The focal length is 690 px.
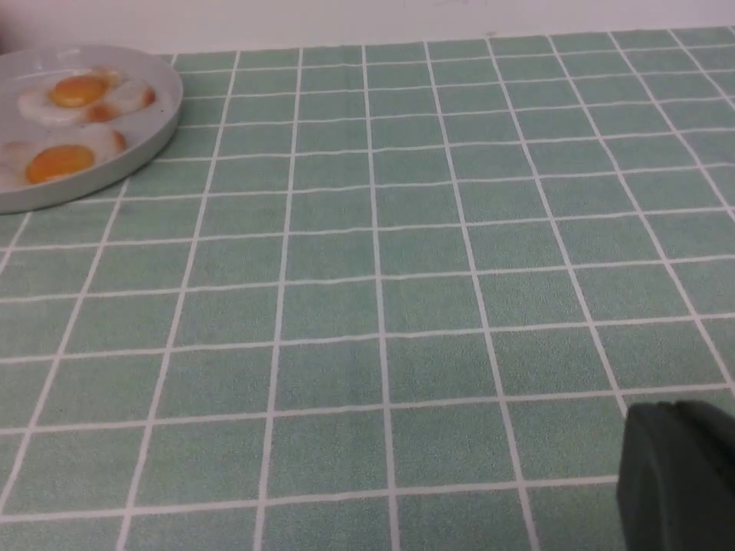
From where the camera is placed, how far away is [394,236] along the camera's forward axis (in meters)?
0.37

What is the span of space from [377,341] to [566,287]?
0.10m

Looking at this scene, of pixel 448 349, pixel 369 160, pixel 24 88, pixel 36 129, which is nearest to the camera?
pixel 448 349

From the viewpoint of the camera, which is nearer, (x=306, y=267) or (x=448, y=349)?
(x=448, y=349)

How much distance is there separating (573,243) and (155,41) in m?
0.37

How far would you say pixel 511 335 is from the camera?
313 mm

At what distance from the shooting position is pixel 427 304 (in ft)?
1.08

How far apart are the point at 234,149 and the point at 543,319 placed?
0.23m

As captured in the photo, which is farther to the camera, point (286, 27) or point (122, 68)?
point (286, 27)

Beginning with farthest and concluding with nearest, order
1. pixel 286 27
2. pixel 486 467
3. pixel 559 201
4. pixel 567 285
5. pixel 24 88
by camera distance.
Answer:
pixel 286 27
pixel 24 88
pixel 559 201
pixel 567 285
pixel 486 467

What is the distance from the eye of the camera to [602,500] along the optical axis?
24.9 centimetres

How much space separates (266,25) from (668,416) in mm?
508

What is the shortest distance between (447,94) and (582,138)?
103 mm

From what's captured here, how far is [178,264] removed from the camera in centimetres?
36.2

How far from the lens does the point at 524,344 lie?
30.8 centimetres

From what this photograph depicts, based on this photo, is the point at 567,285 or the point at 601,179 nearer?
the point at 567,285

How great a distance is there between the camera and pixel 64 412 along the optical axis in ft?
0.96

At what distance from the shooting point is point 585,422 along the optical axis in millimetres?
275

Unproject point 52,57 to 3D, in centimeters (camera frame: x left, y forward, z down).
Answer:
(22.7, 51.6, -15.7)

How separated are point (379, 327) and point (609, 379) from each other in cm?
10.3

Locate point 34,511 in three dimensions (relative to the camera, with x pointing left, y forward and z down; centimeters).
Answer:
(12.2, 26.0, 8.7)

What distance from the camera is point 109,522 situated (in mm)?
255

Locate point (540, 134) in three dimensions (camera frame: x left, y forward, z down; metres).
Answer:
(-0.110, 0.442, -0.090)
